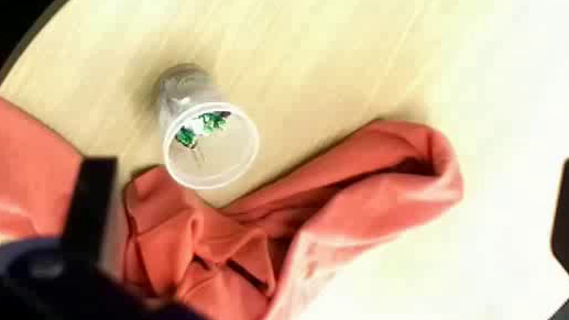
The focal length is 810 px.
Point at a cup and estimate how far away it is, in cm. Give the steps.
Pixel: (208, 128)
Opposite edges: (155, 89), (238, 176)
Size in pixels = sqrt((238 - 155)^2 + (176 - 89)^2) = 120 px
True size ≈ 12.1 cm
Distance = focal length * true size / size in pixels = 810 * 12.1 / 120 = 81.7 cm
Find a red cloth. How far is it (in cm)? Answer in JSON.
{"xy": [243, 260], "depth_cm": 91.4}
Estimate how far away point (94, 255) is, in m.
0.125
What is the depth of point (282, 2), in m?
0.836
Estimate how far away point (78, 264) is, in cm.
11.6
